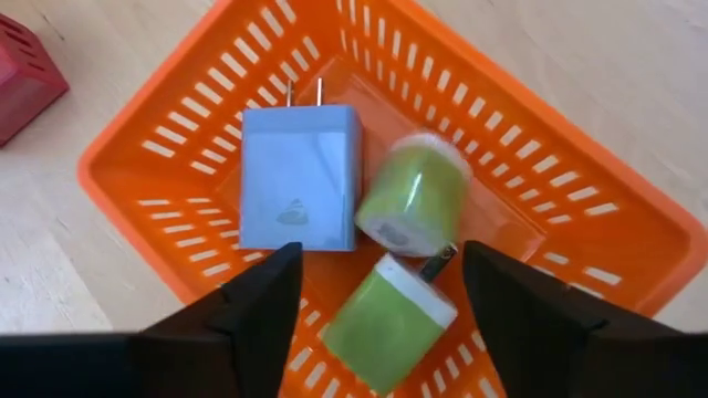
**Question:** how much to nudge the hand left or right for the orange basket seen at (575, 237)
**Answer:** 2.8 inches right

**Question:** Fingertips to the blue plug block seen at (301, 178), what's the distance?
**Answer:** 1.7 inches

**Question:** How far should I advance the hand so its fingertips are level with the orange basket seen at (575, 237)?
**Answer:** 0.8 inches

